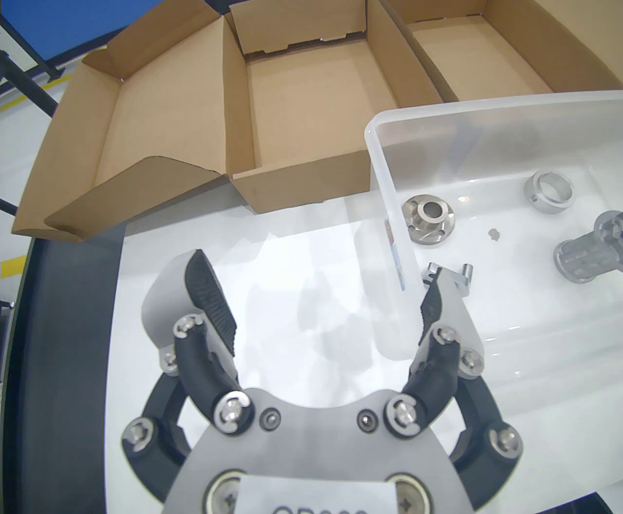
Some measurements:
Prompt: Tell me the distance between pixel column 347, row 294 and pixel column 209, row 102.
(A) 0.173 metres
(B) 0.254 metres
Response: (B) 0.254 metres

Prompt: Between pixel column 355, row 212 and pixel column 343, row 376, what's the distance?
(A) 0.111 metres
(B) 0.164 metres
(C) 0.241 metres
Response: (B) 0.164 metres

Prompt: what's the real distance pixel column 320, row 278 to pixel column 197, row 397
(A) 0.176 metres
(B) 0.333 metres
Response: (A) 0.176 metres

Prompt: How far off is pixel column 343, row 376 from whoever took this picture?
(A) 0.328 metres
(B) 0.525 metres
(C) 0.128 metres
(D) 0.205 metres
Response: (D) 0.205 metres

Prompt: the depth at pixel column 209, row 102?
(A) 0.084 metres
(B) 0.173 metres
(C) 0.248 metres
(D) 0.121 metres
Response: (C) 0.248 metres

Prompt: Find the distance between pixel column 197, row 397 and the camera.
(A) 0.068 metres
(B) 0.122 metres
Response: (A) 0.068 metres

